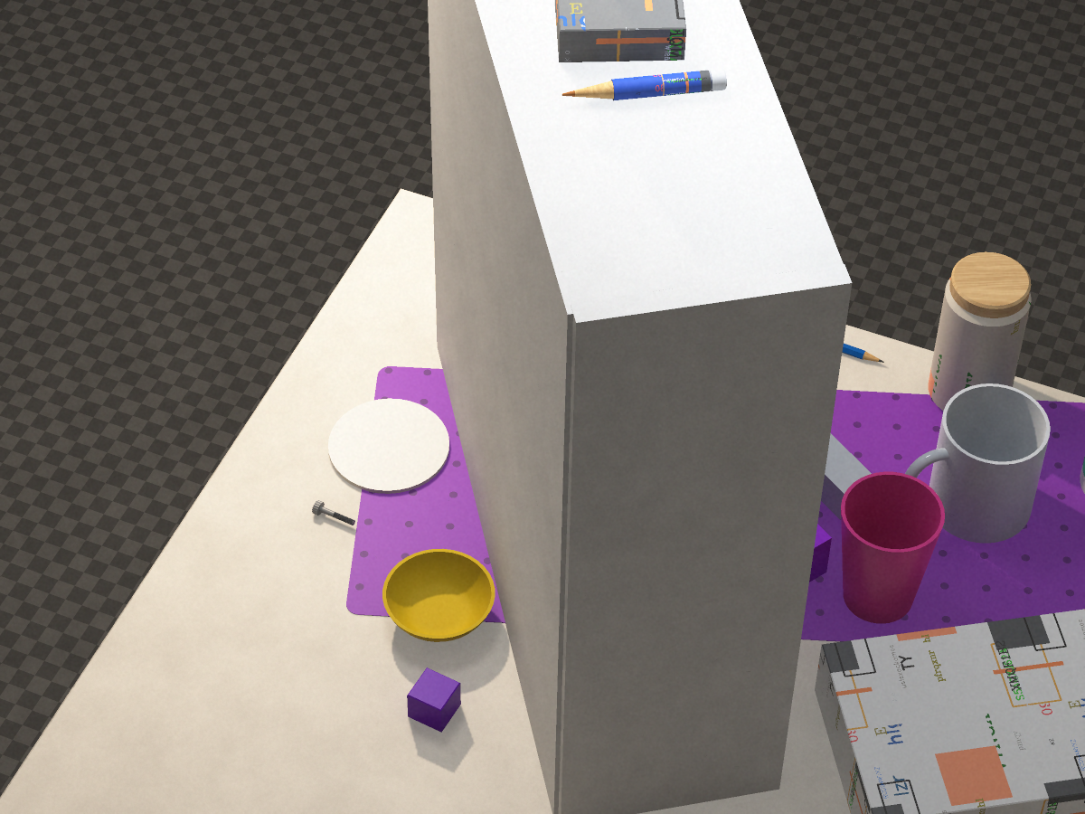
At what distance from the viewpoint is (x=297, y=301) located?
3228 millimetres

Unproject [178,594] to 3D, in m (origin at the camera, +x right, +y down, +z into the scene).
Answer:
(-0.295, 0.152, 2.140)

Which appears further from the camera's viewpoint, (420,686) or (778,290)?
(420,686)

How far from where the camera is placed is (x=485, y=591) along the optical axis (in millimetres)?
2121

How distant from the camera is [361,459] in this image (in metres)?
2.23

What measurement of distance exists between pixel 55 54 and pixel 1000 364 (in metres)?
1.72

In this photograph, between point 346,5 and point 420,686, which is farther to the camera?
point 346,5

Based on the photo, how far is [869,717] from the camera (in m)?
1.99

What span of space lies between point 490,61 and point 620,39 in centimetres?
9.0

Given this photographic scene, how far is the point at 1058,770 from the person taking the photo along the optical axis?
1.96m

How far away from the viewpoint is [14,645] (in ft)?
9.45

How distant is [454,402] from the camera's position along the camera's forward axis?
225.4 cm

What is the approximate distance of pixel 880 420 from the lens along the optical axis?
2272mm

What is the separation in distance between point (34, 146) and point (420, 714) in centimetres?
157.4

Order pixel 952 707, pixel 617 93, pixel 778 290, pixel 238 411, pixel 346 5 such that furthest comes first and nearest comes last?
pixel 346 5
pixel 238 411
pixel 952 707
pixel 617 93
pixel 778 290

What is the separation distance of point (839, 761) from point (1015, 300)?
42.0 centimetres

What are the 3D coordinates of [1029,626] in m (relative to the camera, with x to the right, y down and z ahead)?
(0.379, 0.170, 2.052)
